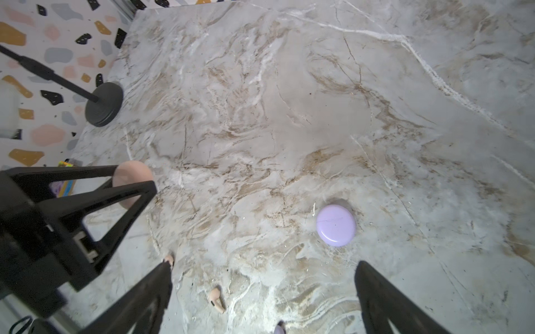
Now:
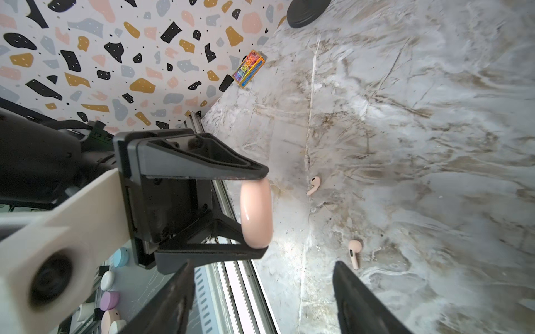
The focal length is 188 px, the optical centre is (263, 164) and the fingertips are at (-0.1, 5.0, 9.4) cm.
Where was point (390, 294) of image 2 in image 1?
[249, 310]
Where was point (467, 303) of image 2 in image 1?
[281, 279]
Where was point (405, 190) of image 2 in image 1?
[226, 226]
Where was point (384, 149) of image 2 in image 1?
[203, 202]
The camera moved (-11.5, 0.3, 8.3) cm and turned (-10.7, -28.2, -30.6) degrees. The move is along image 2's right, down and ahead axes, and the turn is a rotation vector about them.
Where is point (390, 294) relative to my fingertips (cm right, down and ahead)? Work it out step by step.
In image 1: (249, 310)
Lens distortion: small
With the camera's turn undone = (249, 310) rotated by (10.7, 28.2, 30.6) degrees = (279, 260)
Shift in x = 279 − 390 = -111 px
Pixels from centre = 279 − 263 = 16 px
Depth = (focal length × move right − pixels from centre × move ahead) / shift = (188 × (-11.5) − 16 × 8.3) / (-111) = (-2162 − 132.8) / (-111) = -2294.8 / (-111) = 20.7 cm
Right of the camera ≈ 14.0 cm
Down from the camera ≈ 13.4 cm
Offset = (right, down, depth) − fingertips = (14.0, 13.4, 20.7) − (-0.1, 5.0, 9.4) = (14.1, 8.4, 11.3) cm
Between the fingers? no
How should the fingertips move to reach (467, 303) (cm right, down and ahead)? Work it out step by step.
In image 1: (281, 279)
Lens distortion: small
With the camera's turn undone = (281, 279) rotated by (10.7, 28.2, 30.6) degrees = (318, 262)
Shift in x = 318 − 467 = -149 px
Pixels from centre = 318 − 263 = 55 px
Depth = (focal length × move right − pixels from centre × move ahead) / shift = (188 × (-11.5) − 55 × 8.3) / (-149) = (-2162 − 456.5) / (-149) = -2618.5 / (-149) = 17.6 cm
Right of the camera ≈ 19.2 cm
Down from the camera ≈ 12.2 cm
Offset = (right, down, depth) − fingertips = (19.2, 12.2, 17.6) − (-0.1, 5.0, 9.4) = (19.3, 7.2, 8.2) cm
Between the fingers? no
